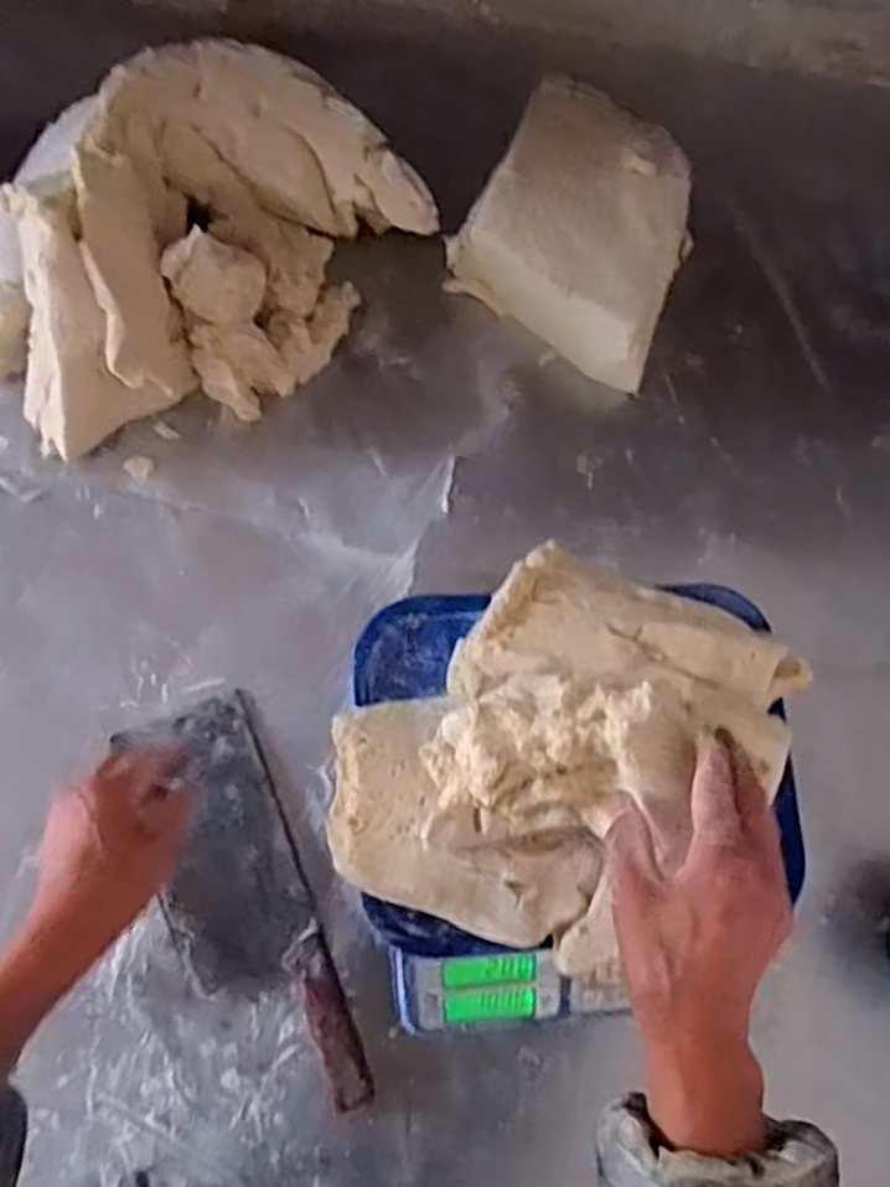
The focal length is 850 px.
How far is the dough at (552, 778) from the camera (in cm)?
51.2
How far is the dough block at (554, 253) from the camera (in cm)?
73.7
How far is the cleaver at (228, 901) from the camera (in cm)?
62.8
